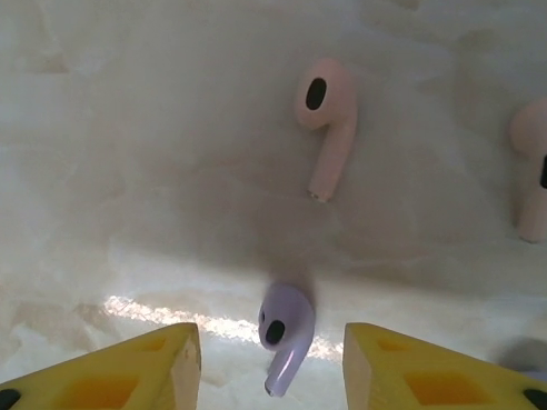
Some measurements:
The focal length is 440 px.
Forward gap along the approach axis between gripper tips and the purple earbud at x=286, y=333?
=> 0.6 centimetres.
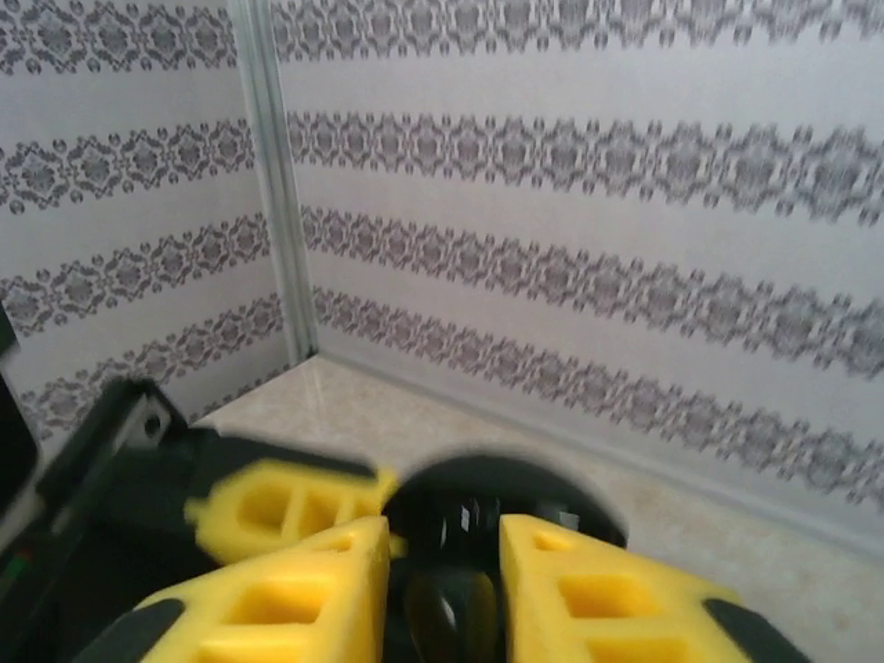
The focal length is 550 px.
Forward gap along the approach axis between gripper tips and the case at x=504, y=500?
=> 0.8 centimetres.
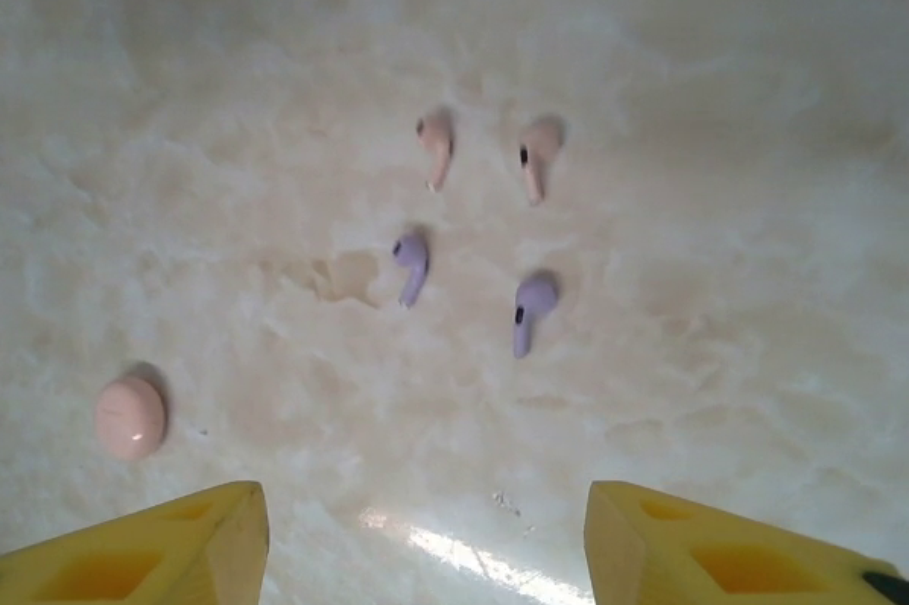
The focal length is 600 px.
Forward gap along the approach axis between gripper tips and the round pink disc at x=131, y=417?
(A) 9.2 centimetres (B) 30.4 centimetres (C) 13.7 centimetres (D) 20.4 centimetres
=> (D)
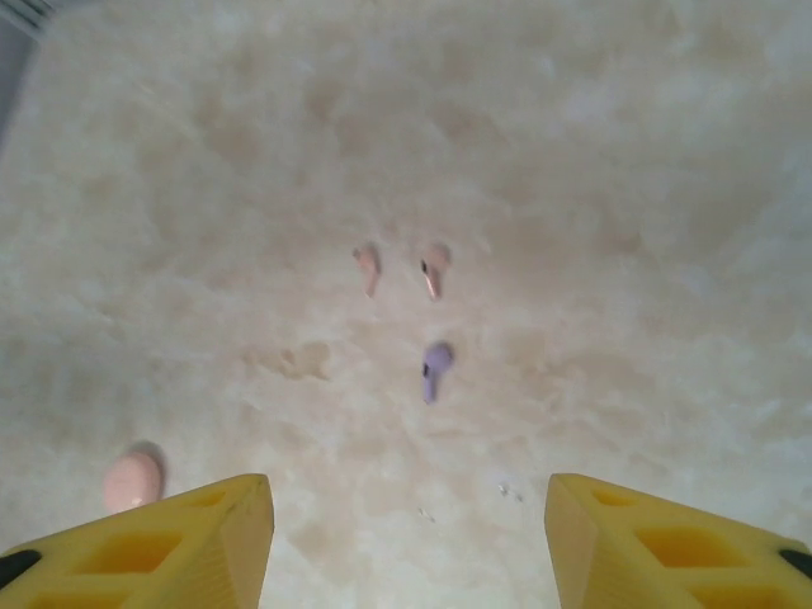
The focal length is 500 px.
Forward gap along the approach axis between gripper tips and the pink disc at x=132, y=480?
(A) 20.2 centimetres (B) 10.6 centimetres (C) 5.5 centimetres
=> (A)
